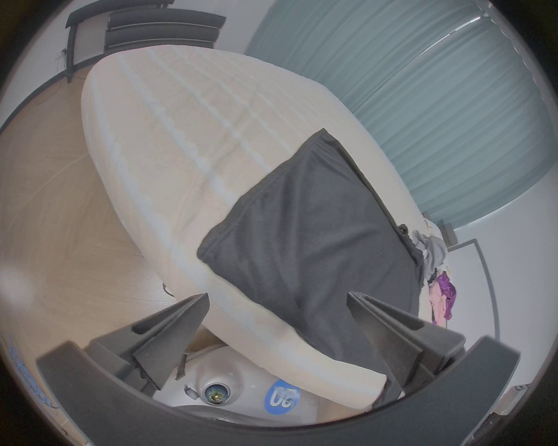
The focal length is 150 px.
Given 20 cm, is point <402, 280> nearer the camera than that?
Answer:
No
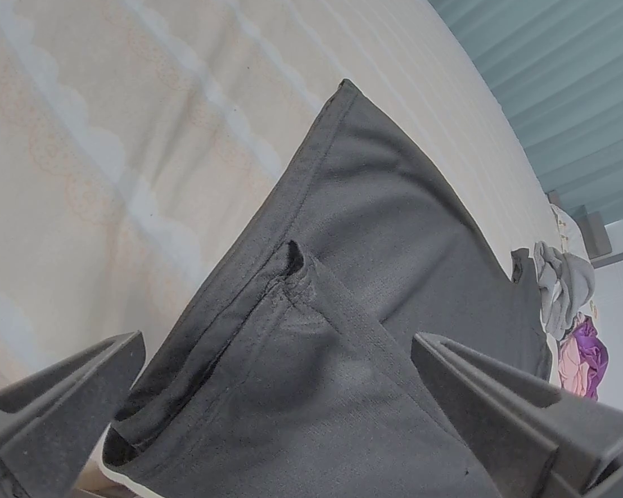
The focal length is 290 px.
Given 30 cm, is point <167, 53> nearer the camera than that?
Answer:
Yes
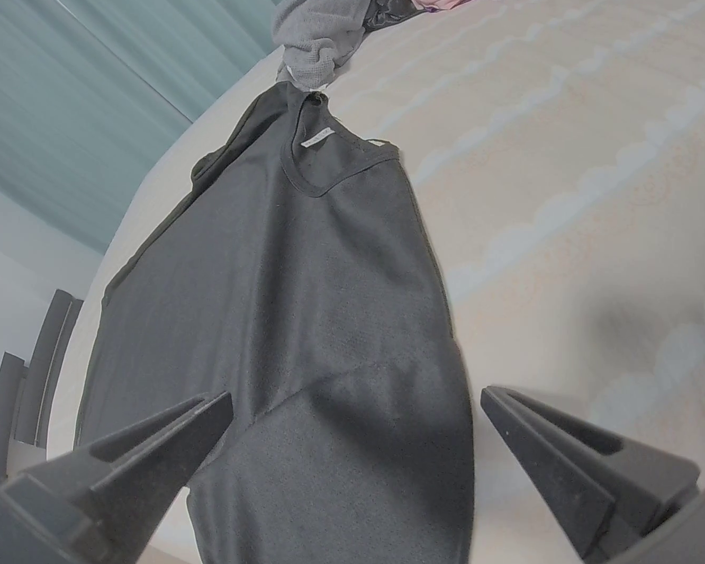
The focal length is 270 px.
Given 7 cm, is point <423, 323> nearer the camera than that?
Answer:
No
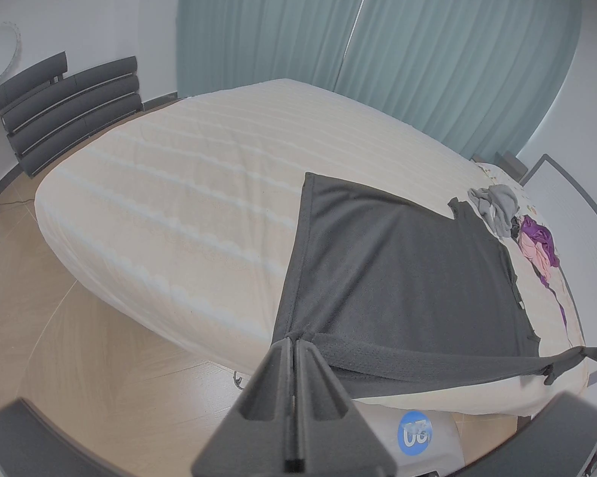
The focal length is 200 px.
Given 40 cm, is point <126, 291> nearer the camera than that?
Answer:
Yes
